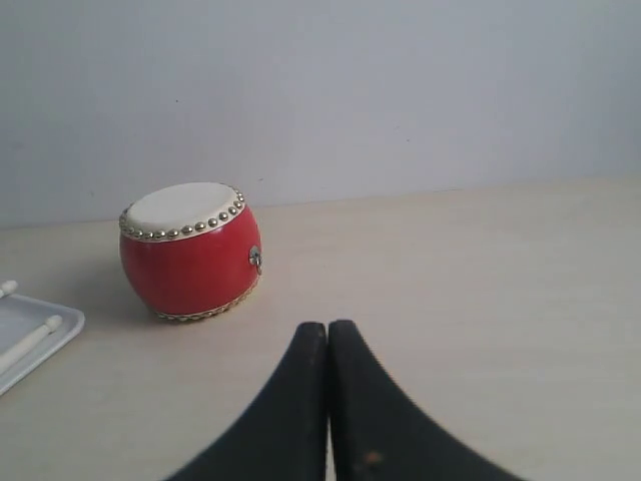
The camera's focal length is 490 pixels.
the drum depth value = 17.8 in
the drum real width = 5.3 in
depth at the tray = 19.7 in
